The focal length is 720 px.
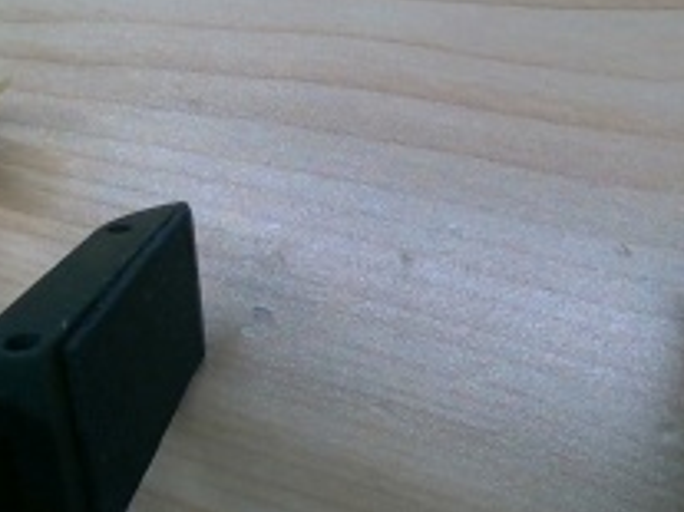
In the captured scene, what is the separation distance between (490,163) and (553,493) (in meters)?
0.051

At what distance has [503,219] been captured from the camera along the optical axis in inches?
4.31

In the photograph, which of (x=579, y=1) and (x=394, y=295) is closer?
(x=394, y=295)

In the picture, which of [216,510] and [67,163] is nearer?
[216,510]

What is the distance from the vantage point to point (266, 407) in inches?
3.96

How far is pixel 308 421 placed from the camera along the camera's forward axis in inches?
3.91

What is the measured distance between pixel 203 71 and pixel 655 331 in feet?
0.280

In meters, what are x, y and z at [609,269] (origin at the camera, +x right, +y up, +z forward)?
(0.040, -0.002, 0.105)

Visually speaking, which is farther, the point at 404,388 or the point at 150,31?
the point at 150,31

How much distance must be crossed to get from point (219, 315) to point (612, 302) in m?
0.057

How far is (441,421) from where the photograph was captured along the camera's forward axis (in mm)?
98

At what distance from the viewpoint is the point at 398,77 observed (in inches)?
4.82

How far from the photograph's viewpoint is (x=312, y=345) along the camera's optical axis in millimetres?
104

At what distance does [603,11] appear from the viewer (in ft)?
0.411

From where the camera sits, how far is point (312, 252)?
4.32 inches

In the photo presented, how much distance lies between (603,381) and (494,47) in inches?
2.40

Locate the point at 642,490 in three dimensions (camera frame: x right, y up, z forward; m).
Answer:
(0.039, -0.031, 0.091)

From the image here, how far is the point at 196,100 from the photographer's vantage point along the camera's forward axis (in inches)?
4.87

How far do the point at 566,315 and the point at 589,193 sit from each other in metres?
0.021

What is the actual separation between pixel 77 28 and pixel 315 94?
0.046 meters

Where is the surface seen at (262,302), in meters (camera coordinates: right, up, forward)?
(-0.011, -0.007, 0.107)
